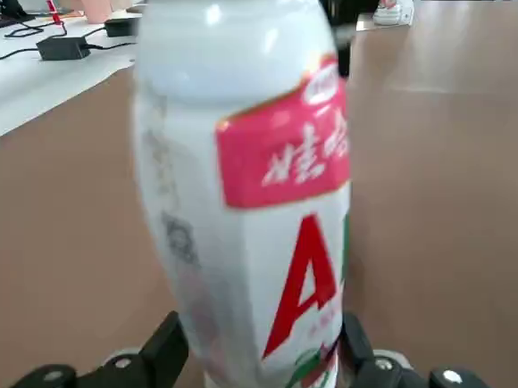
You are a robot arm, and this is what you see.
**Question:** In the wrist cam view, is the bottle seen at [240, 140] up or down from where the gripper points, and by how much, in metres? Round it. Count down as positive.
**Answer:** -0.08

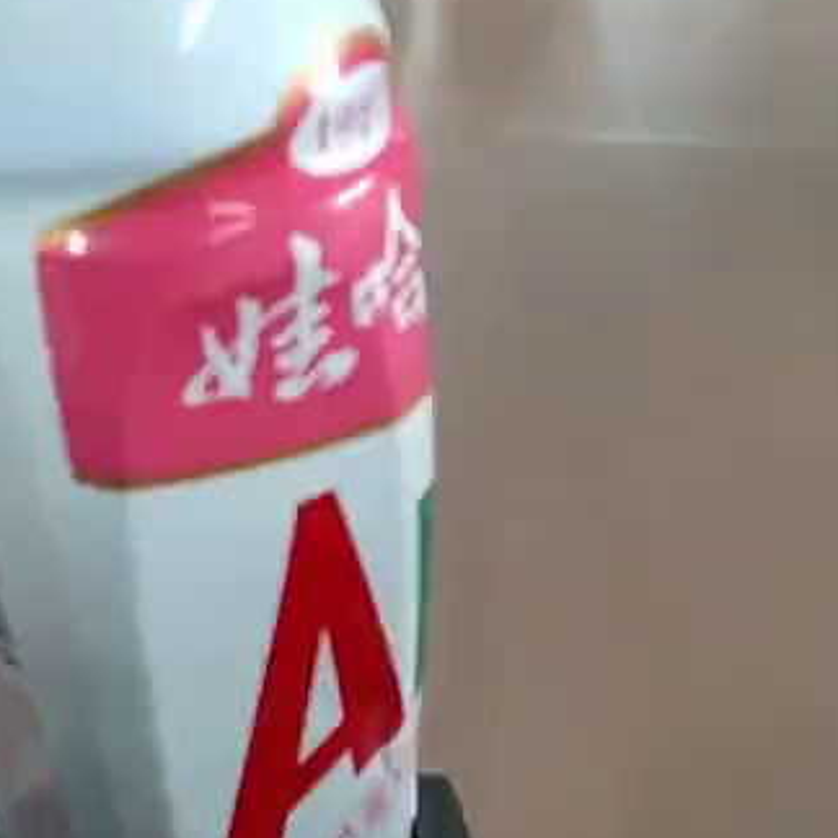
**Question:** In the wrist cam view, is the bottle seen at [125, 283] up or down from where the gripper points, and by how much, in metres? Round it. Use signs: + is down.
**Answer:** -0.08

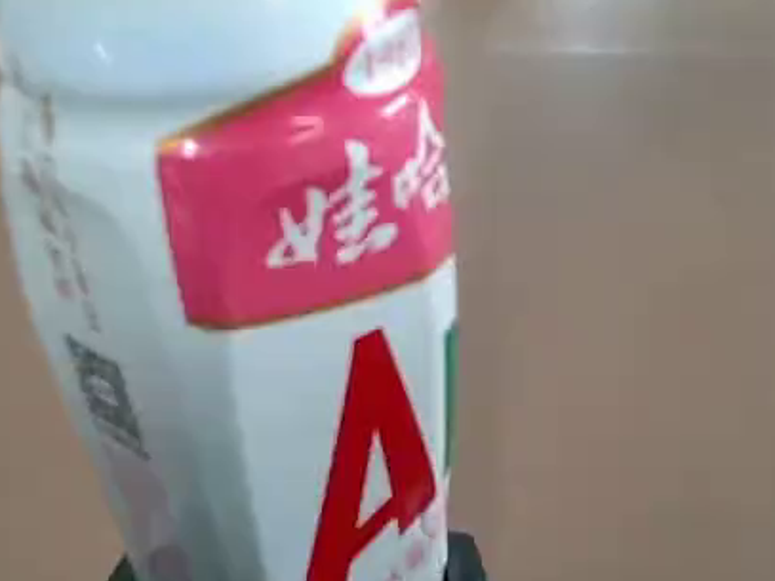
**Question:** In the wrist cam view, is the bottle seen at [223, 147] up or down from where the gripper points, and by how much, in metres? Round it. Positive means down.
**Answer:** -0.08

